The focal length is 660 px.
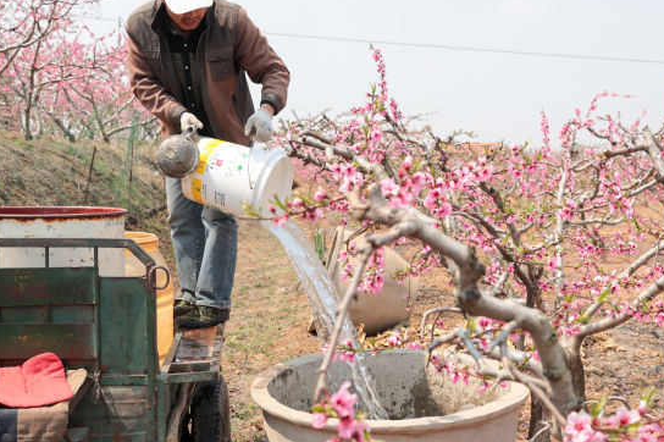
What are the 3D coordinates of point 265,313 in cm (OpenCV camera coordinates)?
(-76, 106, 765)

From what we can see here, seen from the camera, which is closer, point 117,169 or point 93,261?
point 93,261

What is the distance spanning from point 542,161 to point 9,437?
9.66ft

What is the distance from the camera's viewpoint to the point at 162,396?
2349mm

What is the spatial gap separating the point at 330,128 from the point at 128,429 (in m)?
3.32

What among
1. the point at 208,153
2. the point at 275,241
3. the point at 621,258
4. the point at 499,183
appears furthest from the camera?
the point at 275,241

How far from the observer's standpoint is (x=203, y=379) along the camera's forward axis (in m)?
2.46

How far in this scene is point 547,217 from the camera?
3944 mm

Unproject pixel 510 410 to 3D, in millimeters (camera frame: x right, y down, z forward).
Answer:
(723, 768, 2640)

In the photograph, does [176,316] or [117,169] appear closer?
[176,316]

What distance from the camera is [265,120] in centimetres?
328

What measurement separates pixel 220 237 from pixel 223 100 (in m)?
0.71

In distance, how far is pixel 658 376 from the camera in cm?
525

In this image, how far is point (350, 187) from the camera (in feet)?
5.21

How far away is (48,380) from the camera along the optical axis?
7.07 ft

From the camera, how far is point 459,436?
2477 millimetres

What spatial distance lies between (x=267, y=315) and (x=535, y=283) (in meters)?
4.84

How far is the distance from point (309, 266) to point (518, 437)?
5.75 feet

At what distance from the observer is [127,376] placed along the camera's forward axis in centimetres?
231

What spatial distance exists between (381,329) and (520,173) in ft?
10.1

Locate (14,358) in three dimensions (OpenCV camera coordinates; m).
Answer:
(-1.10, 0.47, 2.32)

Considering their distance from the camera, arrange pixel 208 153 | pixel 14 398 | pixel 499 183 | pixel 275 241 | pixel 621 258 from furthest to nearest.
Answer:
pixel 275 241 > pixel 621 258 > pixel 499 183 > pixel 208 153 > pixel 14 398
